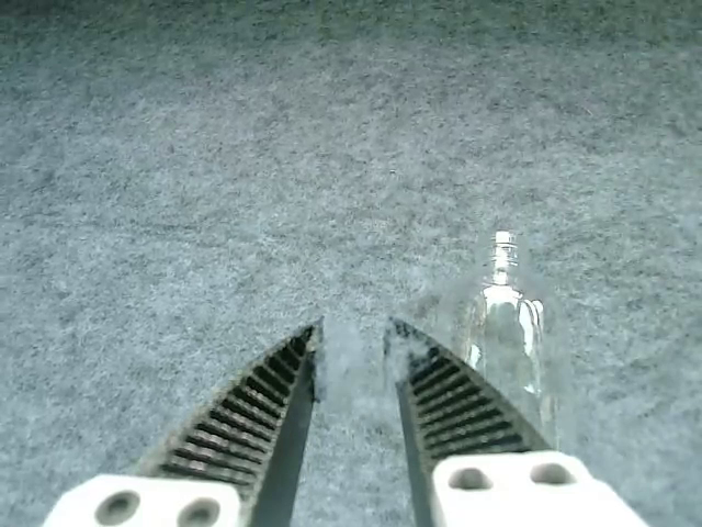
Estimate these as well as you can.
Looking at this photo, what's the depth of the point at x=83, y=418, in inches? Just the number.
7.2
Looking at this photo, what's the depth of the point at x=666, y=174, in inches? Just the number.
8.3
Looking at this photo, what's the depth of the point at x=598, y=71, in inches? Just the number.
9.8
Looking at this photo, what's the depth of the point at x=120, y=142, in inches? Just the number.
10.2
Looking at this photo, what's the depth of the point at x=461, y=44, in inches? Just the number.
10.6
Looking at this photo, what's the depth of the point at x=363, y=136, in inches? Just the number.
9.5
